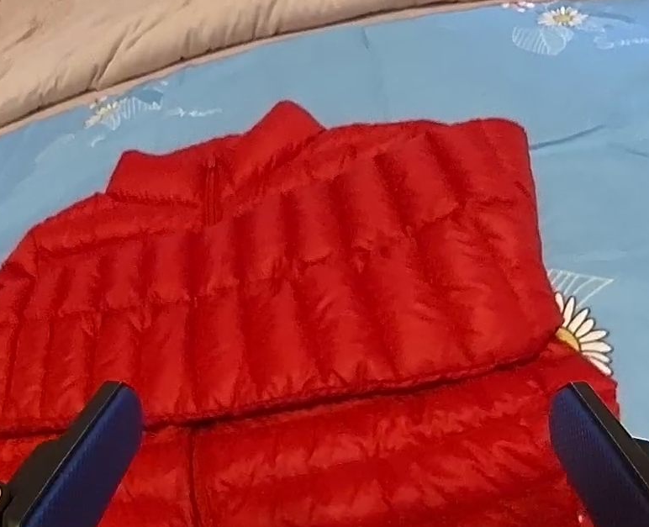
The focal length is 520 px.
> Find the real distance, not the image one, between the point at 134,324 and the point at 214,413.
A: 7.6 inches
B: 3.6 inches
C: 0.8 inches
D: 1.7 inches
B
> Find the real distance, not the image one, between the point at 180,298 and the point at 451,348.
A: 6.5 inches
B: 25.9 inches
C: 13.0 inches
A
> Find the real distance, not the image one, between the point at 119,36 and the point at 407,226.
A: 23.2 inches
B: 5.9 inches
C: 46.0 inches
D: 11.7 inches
A
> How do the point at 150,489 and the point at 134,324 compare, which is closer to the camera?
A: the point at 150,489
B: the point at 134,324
A
